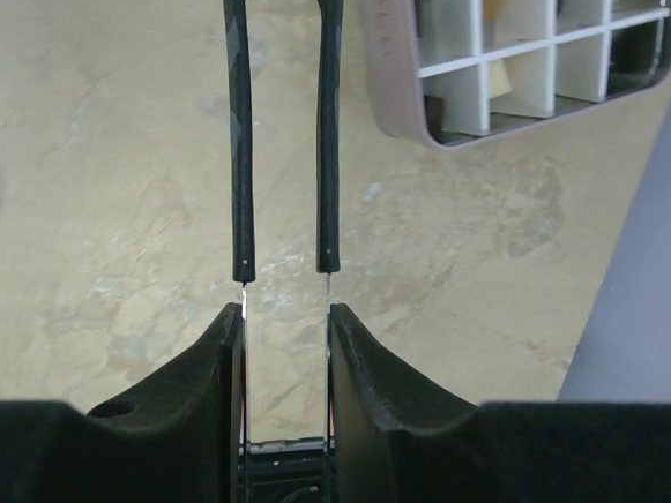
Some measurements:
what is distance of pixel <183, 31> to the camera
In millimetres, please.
~269 mm
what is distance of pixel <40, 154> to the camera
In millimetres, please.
~262 mm
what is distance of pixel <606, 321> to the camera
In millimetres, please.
~507 mm
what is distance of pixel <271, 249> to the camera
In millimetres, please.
~335 mm
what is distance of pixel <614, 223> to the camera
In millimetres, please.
~449 mm
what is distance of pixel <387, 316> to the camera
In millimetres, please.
~391 mm
